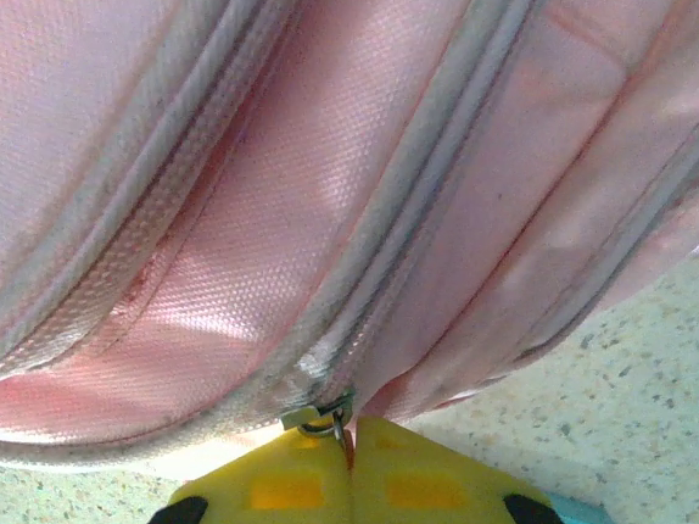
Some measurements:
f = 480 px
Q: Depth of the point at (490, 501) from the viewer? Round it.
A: 6 cm or so.
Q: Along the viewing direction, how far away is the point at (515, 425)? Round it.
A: Close to 17 cm.
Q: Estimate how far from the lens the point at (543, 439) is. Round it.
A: Maybe 17 cm.
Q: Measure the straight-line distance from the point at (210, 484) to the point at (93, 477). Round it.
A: Around 17 cm, point to point.
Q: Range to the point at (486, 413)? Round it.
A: About 17 cm from the camera.
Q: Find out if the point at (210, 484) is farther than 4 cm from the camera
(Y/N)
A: Y
